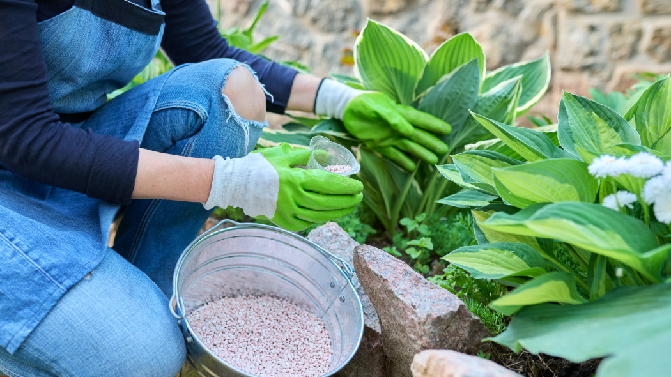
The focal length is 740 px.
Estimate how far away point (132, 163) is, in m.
0.894
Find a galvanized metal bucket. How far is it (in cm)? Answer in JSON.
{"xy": [264, 275], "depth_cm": 111.3}
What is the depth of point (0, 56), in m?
0.838
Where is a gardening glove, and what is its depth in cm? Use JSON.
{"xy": [282, 188], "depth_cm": 96.0}
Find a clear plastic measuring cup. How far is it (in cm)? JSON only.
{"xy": [331, 158], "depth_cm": 103.1}
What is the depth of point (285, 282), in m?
1.109
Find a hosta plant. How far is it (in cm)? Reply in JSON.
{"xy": [432, 96], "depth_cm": 123.4}
